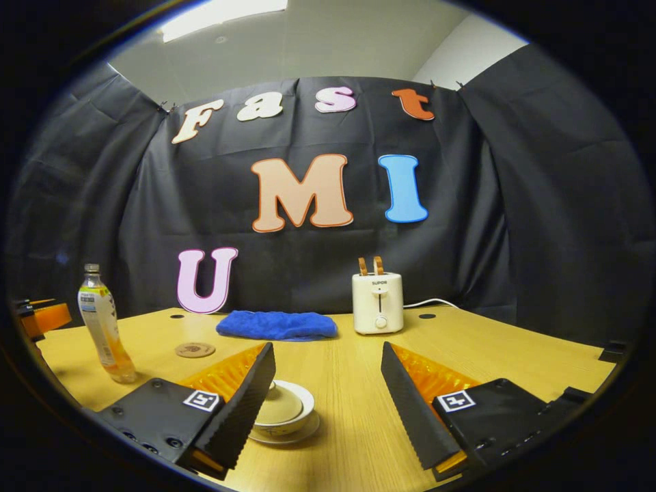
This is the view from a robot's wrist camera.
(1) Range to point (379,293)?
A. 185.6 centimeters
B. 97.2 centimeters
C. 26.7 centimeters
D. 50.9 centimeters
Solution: D
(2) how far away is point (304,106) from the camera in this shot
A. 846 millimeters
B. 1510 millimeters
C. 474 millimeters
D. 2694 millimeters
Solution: A
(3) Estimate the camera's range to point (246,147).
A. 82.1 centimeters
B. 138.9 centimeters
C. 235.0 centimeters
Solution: A
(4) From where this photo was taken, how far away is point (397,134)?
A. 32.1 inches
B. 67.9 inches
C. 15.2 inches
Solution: A
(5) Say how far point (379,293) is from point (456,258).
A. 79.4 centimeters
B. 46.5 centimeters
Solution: B
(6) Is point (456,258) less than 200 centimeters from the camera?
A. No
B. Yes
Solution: B
